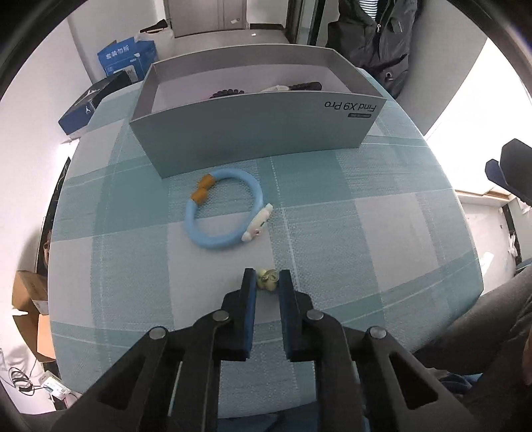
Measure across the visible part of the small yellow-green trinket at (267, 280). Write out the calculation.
Physical span ~ 1.4 cm
Edges: (267, 269), (268, 291)
Span in pixels = sqrt((268 - 267)**2 + (291 - 269)**2) = 22 px
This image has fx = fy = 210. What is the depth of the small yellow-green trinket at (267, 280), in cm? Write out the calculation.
Depth = focal length * physical span / span in pixels = 210 * 1.4 / 22 = 13.4 cm
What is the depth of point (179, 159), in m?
0.133
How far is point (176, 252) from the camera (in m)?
0.131
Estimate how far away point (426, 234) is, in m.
0.148
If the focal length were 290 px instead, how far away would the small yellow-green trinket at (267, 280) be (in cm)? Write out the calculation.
Depth = focal length * physical span / span in pixels = 290 * 1.4 / 22 = 18.5 cm
